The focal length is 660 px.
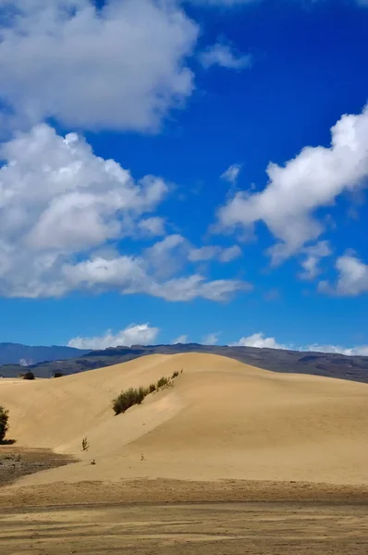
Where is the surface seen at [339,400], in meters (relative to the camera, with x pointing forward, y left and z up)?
(28.42, -6.76, -5.31)

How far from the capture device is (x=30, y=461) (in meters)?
26.6

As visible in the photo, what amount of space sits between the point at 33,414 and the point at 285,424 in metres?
22.5

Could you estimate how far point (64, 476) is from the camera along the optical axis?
20125 millimetres

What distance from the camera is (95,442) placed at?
30.3 metres

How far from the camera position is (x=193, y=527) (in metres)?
11.6

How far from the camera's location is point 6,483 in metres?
19.5

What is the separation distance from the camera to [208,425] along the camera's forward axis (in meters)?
26.6

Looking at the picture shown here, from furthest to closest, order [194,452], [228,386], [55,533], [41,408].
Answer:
[41,408]
[228,386]
[194,452]
[55,533]

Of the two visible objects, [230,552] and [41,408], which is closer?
[230,552]

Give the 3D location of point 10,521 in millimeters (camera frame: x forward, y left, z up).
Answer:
(12586, 3330, -4680)

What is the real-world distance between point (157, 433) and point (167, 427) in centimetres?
61

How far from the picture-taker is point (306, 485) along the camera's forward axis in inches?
709

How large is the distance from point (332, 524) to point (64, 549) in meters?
5.02

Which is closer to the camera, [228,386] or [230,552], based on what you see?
[230,552]

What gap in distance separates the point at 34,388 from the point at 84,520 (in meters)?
39.4

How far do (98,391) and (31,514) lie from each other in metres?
32.0

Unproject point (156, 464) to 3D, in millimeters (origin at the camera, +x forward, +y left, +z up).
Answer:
(21938, 913, -6268)

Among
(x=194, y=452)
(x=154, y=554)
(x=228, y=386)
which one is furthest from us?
(x=228, y=386)

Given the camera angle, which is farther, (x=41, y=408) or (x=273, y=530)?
(x=41, y=408)

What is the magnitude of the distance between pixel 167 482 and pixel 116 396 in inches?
950

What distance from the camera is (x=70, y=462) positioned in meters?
24.9

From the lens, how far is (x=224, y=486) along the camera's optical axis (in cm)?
1795
